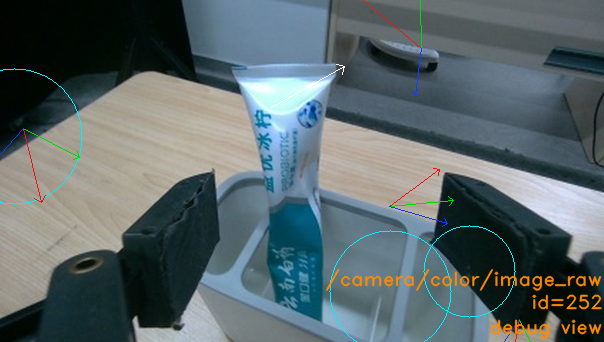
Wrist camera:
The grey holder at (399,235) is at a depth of 18 centimetres.
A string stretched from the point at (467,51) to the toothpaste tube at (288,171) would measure 128 centimetres.
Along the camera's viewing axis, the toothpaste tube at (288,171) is 15 centimetres out.
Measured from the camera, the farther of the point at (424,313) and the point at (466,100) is the point at (466,100).
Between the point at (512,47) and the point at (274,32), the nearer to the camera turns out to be the point at (512,47).
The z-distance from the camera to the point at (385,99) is 152 centimetres.
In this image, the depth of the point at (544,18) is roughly 101 centimetres.
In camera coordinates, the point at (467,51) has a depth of 116 centimetres.
